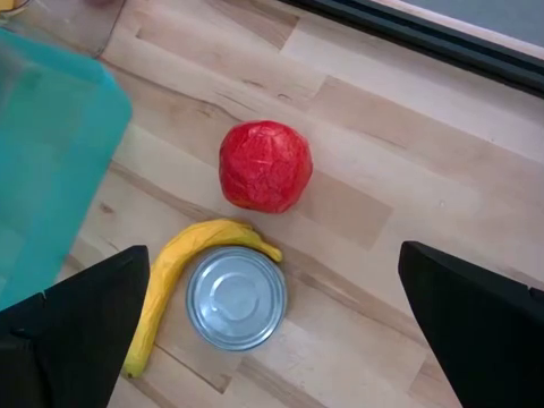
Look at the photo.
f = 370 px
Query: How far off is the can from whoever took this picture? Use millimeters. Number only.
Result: 311
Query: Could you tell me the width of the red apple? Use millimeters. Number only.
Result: 73
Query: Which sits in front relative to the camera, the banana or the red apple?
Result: red apple
